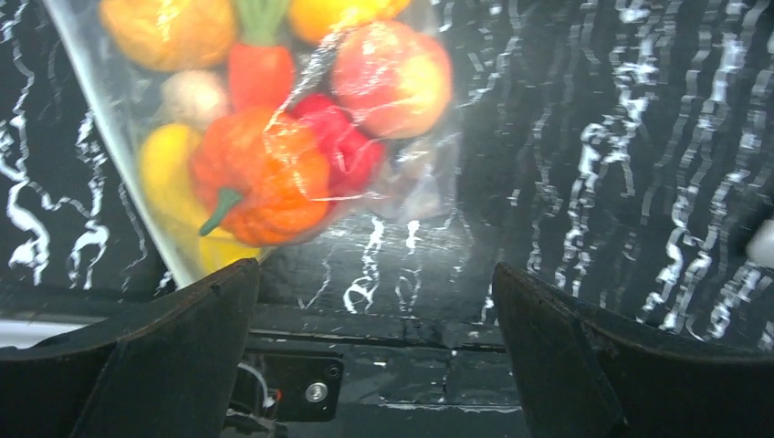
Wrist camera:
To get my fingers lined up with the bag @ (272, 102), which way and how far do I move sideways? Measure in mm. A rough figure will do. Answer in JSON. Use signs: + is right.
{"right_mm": -58}

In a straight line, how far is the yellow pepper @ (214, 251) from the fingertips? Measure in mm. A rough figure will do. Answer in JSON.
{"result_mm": 149}

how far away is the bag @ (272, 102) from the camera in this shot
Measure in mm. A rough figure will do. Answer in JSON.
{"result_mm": 222}

